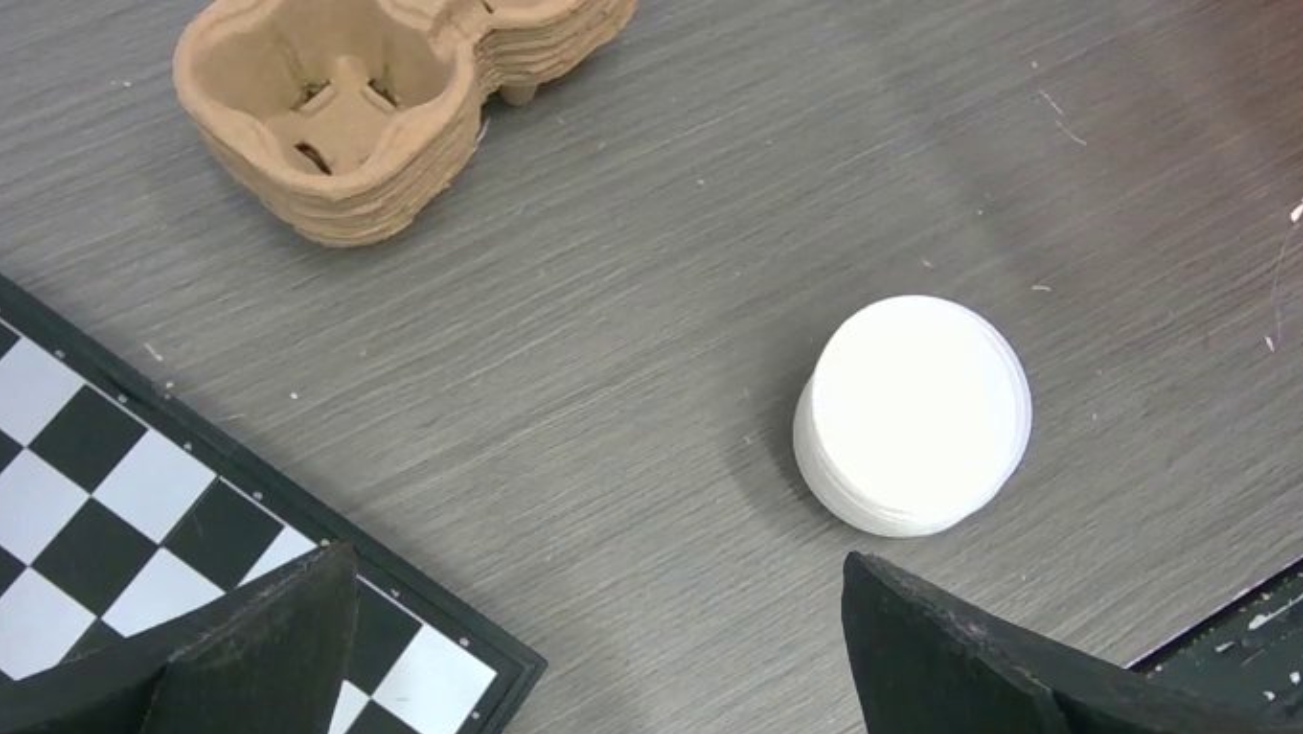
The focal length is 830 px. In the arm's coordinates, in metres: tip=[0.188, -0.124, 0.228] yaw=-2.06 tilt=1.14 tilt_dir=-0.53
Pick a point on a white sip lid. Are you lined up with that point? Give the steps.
White sip lid: pixel (913, 407)
Spot straight below the gripper: (561, 640)
Offset right in the image ≈ 0.140 m
Offset up in the image ≈ 0.090 m
Image right, in the arm's axes = (cos(yaw), sin(yaw)) = (cos(-2.06), sin(-2.06)) = (-0.470, -0.883)
Image up, in the arm's axes = (-sin(yaw), cos(yaw)) = (0.883, -0.470)
Move = offset right · image right + offset up · image up = 0.140 · (-0.470, -0.883) + 0.090 · (0.883, -0.470) = (0.014, -0.166) m
Goal = tip + move = (0.188, -0.124) + (0.014, -0.166) = (0.202, -0.290) m
Length of the move = √(0.014² + (-0.166)²) = 0.167 m
Lined up (within 0.02 m)? 0.167 ≥ 0.02, so no
